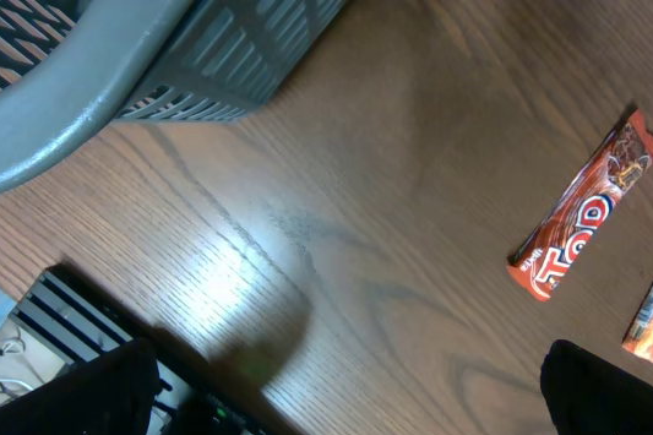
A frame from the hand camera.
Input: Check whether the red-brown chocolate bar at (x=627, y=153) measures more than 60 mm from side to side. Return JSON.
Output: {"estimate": false}
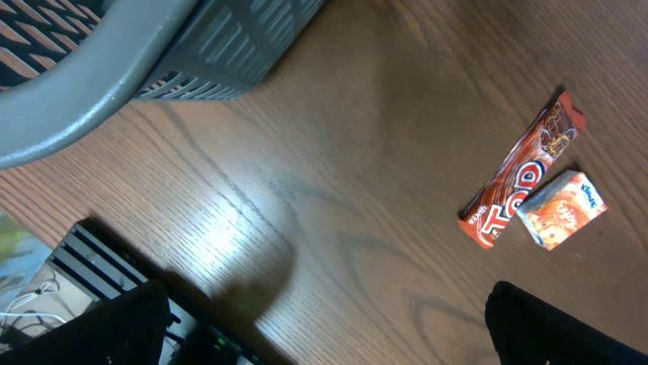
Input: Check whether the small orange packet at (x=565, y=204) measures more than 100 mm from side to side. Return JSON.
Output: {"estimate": false}
